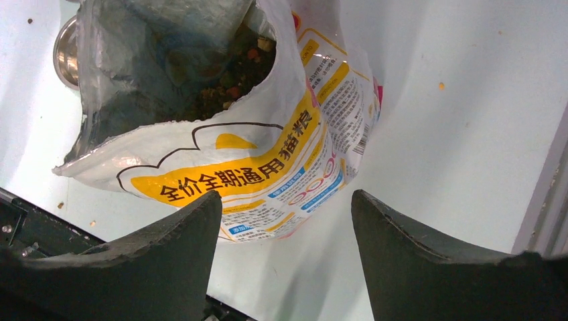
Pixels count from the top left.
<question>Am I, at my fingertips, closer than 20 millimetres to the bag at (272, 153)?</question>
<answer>no</answer>
